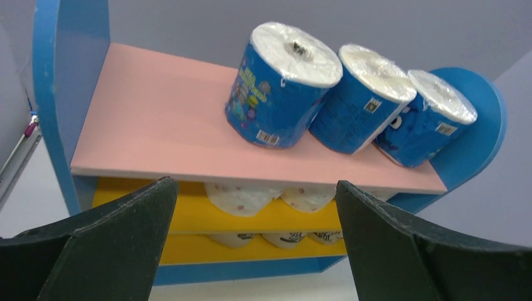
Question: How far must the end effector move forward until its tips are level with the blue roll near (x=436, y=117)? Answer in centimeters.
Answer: Approximately 17.3 centimeters.

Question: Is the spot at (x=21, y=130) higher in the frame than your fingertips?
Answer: Yes.

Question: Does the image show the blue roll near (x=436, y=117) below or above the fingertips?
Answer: Above.

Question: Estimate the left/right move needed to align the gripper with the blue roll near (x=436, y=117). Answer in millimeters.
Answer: 222 millimeters to the right.

